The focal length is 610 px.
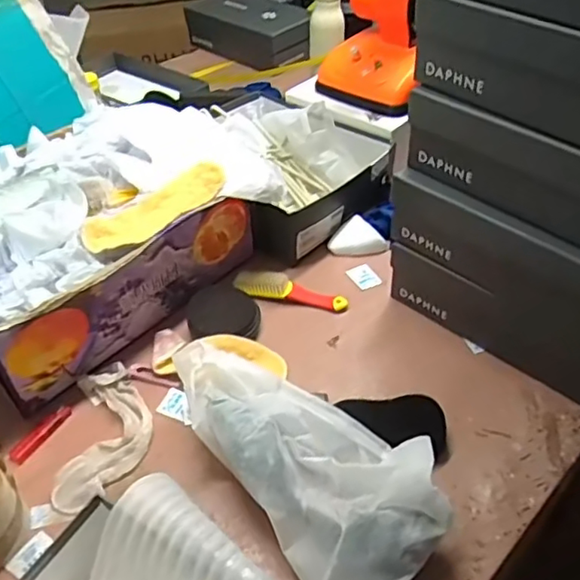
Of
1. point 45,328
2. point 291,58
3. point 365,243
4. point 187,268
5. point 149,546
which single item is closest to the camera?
point 149,546

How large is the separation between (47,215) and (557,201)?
21.92 inches

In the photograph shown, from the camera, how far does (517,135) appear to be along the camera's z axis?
59.6cm

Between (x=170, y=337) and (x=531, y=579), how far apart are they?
0.910m

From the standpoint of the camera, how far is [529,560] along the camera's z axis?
3.896ft

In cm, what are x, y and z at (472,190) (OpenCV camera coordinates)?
(19.8, -10.7, 65.7)

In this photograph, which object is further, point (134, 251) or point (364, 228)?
point (364, 228)

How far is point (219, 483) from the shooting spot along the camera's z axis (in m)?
0.644

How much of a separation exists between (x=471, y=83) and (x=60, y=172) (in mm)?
501

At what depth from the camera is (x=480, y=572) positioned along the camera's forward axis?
571 millimetres

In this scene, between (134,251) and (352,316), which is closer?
(134,251)

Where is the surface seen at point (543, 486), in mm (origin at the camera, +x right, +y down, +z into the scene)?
(264, 204, 630)

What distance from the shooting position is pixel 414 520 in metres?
0.542

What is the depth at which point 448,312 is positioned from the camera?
0.771m

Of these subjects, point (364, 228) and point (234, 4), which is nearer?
point (364, 228)

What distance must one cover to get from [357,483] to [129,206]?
1.426ft

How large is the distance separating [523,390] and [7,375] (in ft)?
1.905

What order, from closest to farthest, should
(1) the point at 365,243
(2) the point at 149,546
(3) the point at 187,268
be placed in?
(2) the point at 149,546
(3) the point at 187,268
(1) the point at 365,243

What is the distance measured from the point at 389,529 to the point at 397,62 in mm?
698

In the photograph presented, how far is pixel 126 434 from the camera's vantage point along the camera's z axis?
67.2cm

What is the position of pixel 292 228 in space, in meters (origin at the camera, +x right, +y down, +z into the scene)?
(0.004, -0.085, 0.837)

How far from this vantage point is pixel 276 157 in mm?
1010

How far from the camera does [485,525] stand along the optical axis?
601mm
